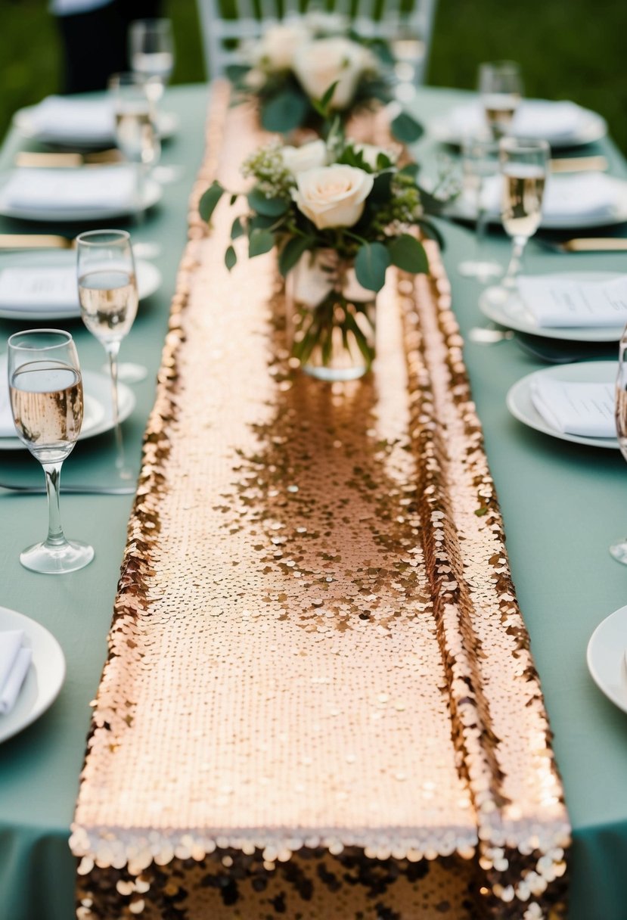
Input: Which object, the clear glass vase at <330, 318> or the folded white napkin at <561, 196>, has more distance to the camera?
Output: The folded white napkin.
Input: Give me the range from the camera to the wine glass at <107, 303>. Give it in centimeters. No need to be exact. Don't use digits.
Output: One hundred fifty-six centimetres.
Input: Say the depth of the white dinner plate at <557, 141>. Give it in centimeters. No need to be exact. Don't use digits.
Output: Two hundred forty-one centimetres.
